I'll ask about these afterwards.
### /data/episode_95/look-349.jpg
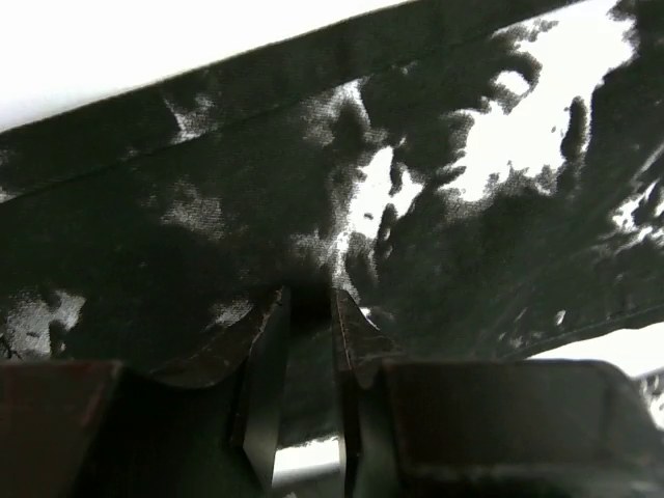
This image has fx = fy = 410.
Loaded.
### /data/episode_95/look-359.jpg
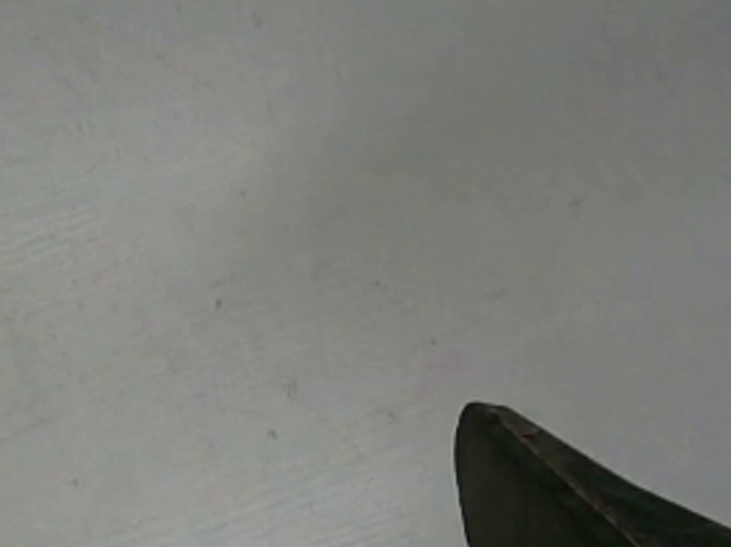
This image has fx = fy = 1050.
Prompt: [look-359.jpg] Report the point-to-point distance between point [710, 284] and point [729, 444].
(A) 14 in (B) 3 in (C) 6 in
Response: (B)

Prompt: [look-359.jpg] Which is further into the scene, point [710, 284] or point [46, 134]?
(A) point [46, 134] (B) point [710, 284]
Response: (B)

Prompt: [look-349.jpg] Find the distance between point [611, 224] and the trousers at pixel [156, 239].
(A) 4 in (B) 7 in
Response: (B)

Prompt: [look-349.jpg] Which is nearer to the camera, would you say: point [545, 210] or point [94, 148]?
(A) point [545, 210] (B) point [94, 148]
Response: (B)

